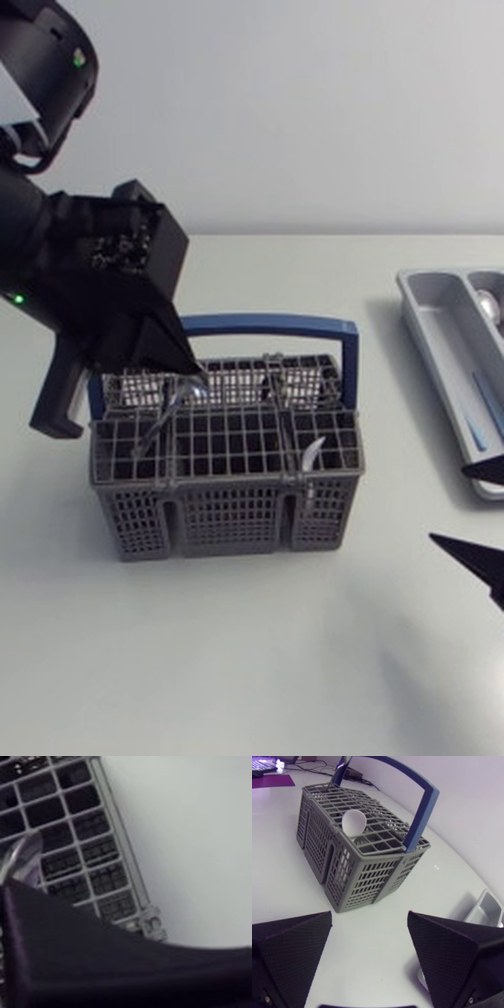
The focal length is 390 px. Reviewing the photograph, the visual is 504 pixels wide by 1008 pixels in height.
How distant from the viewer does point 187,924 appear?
30.5 cm

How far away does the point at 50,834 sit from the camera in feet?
0.673

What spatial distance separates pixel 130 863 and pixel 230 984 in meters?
0.148

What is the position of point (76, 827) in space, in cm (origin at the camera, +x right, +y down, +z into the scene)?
(-2.6, -2.9, 20.1)

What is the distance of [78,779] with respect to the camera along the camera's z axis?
206mm

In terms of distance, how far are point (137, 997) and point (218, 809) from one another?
0.922 ft

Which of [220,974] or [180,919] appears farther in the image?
[180,919]

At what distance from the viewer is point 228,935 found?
11.84 inches

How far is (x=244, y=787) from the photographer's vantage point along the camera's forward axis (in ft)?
1.000

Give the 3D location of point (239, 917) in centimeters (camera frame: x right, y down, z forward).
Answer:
(9.1, 3.1, 30.1)

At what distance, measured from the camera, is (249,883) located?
30.1cm

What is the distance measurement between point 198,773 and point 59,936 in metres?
0.272

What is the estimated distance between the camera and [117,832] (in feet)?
0.630

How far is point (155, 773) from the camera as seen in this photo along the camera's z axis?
31.3 centimetres

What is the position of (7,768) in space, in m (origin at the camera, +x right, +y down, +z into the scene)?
(-0.067, -0.065, 0.208)

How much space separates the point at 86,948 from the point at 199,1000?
0.77 inches

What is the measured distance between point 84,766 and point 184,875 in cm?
13.7

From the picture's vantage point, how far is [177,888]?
30.7 centimetres
